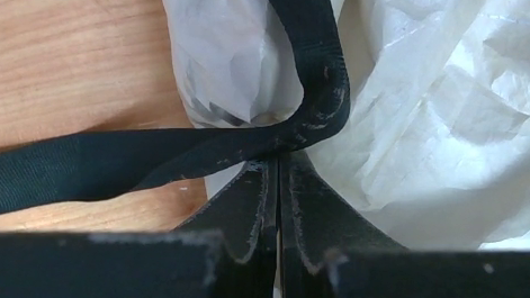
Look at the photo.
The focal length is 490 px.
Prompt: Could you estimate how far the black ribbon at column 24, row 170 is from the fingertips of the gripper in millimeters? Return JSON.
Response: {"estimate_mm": 87}

